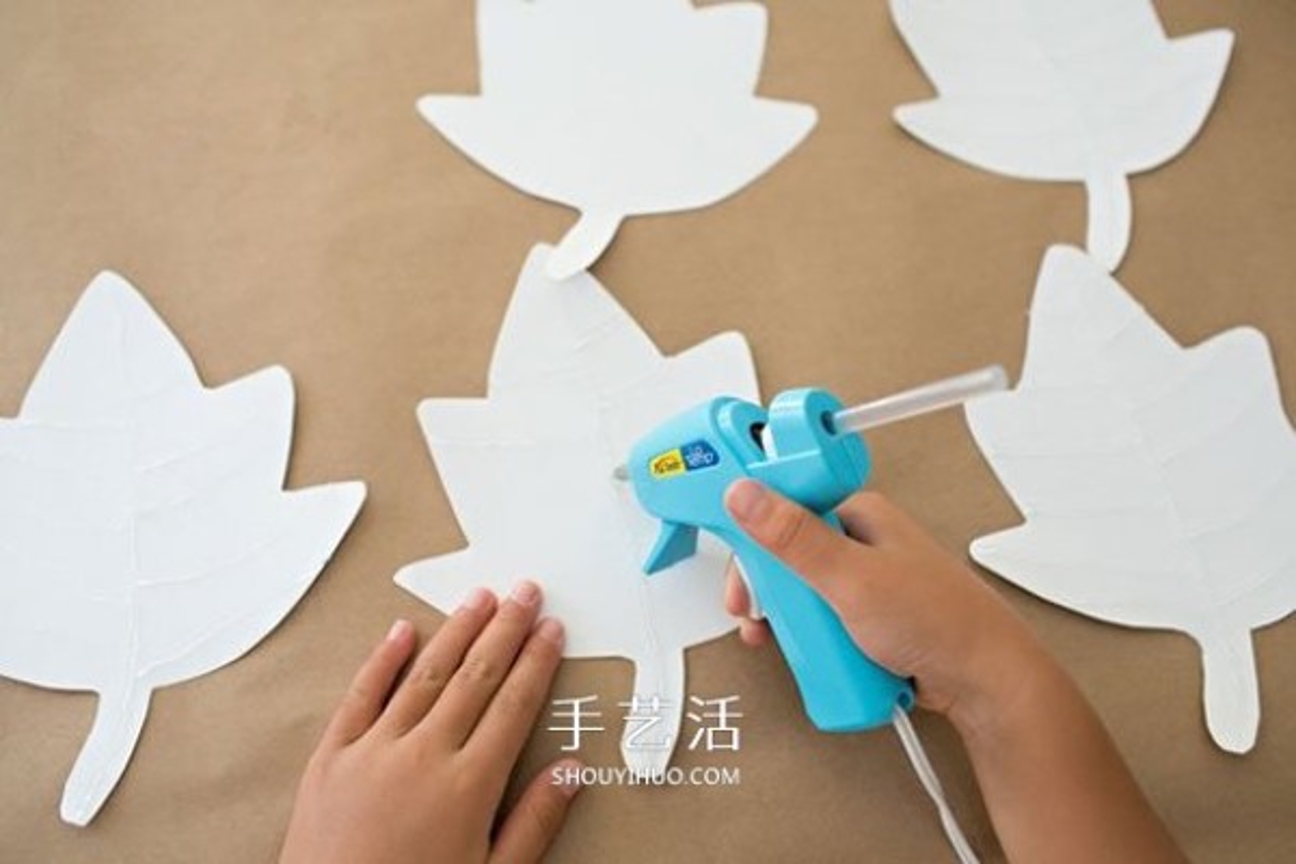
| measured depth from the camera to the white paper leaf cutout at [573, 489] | 22.6 inches |
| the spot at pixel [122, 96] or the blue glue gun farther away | the spot at pixel [122, 96] |
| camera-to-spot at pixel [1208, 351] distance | 23.8 inches |
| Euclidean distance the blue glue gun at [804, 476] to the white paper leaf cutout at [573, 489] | 5.5 inches |
